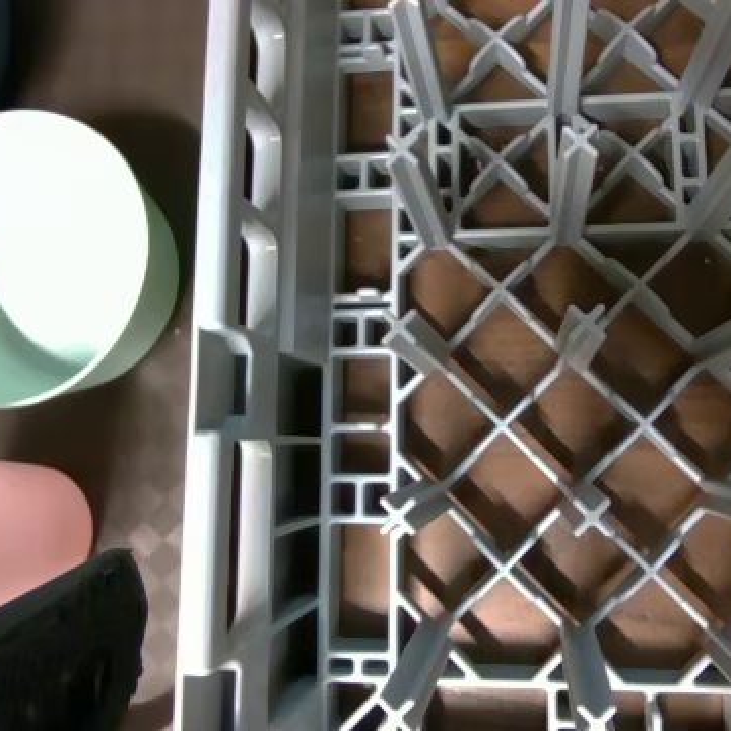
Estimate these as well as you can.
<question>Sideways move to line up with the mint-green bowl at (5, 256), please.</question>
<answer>Just about 206 mm left.</answer>
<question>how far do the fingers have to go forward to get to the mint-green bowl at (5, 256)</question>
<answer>About 217 mm, forward only.</answer>
